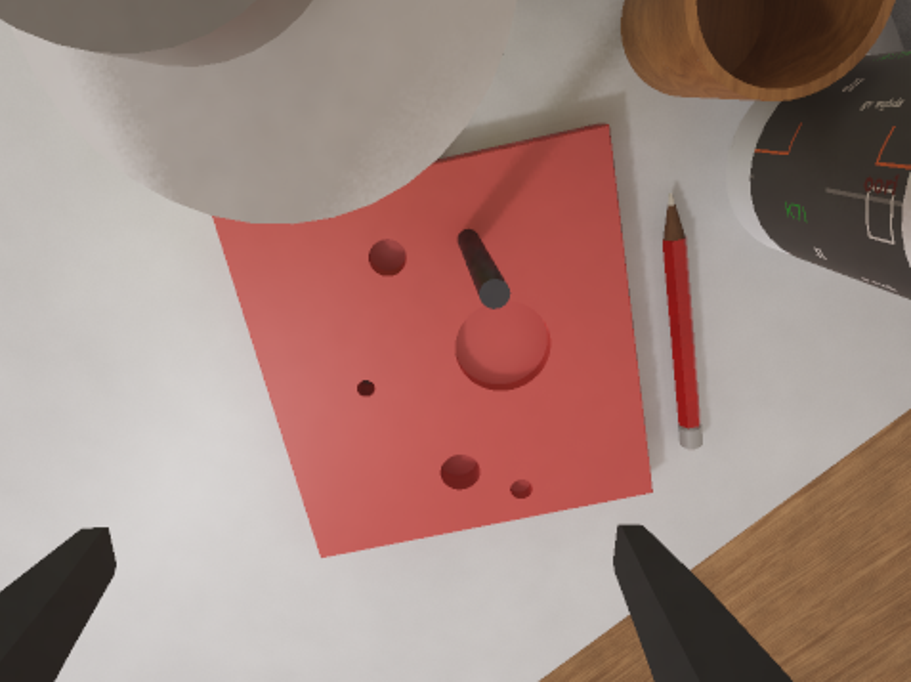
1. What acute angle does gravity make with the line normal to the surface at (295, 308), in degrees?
0
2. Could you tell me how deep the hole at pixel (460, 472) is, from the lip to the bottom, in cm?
0.9
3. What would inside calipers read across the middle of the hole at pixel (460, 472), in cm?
1.4
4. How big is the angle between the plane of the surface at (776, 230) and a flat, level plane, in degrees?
89
